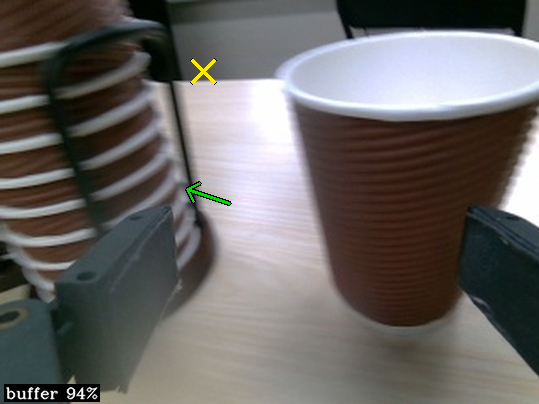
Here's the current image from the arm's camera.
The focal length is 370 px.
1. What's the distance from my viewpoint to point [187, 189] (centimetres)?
21.1 cm
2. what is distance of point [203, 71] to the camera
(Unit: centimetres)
179.9 cm
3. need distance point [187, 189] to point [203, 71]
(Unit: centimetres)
173.1 cm
